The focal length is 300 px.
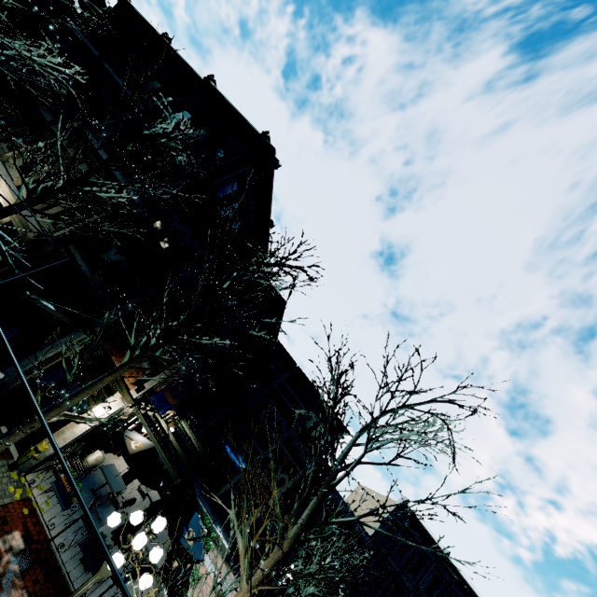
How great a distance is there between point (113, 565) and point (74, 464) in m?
11.2

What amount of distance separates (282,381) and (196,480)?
401 inches

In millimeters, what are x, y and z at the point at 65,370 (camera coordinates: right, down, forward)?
(-5863, 1821, 7520)

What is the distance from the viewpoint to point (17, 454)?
9.22 metres

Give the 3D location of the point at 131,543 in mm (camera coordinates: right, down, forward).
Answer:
(-3059, 4499, 5484)

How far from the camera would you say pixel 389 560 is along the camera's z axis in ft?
84.4

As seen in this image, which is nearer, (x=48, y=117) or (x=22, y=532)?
(x=22, y=532)

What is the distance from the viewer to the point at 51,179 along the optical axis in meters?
7.63

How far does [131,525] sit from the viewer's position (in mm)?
9422

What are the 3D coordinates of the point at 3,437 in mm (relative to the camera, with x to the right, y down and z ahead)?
(-6583, 3110, 6656)

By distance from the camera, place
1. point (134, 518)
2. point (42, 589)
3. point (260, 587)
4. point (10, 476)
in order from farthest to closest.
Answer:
point (10, 476)
point (42, 589)
point (134, 518)
point (260, 587)

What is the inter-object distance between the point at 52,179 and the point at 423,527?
3470cm

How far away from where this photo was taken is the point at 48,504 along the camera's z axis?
29.8 feet

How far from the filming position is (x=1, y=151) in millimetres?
13688

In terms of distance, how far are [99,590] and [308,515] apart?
316 inches

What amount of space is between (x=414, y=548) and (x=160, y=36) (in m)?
42.6

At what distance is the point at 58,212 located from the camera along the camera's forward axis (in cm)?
1245

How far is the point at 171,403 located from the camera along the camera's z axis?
10297 mm

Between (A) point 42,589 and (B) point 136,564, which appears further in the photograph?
(A) point 42,589

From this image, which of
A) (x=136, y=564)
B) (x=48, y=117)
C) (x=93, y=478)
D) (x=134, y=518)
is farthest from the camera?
(x=48, y=117)

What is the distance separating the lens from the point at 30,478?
912 centimetres

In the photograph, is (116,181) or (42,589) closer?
(42,589)

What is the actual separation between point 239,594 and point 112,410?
22.4 ft
